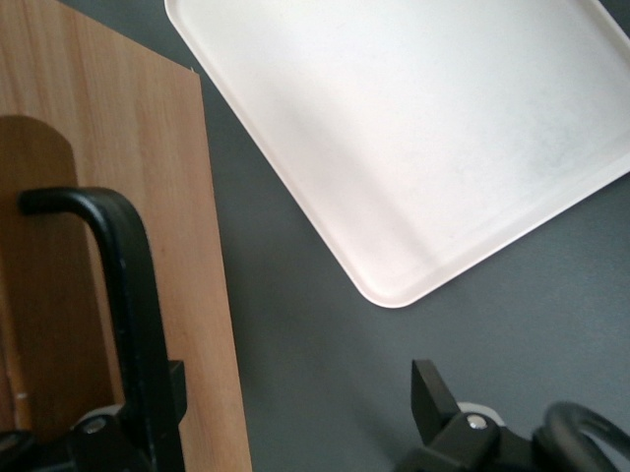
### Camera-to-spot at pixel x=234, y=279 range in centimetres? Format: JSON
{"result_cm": 39.6}

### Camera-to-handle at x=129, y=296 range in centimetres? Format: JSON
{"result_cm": 9.5}

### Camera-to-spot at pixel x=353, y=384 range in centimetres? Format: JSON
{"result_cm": 37.3}

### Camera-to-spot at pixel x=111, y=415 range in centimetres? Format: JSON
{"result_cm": 10.2}

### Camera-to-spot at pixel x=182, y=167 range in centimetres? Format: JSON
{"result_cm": 19.7}

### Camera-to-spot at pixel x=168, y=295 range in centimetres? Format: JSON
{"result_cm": 17.6}

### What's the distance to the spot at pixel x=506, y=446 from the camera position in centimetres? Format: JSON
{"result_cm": 9.2}

